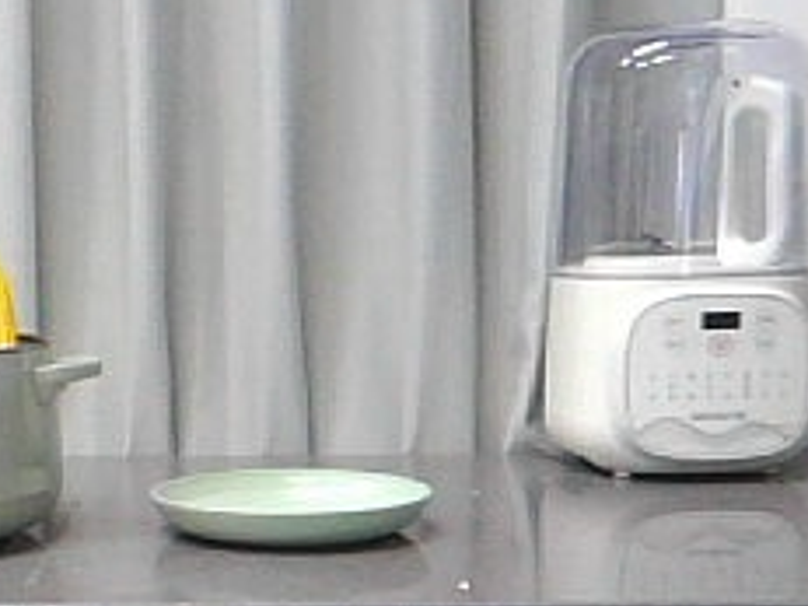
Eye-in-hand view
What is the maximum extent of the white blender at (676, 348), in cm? ~35.6 cm
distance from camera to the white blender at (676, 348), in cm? ~138.5 cm
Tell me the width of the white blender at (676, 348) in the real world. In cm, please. ~21.4 cm
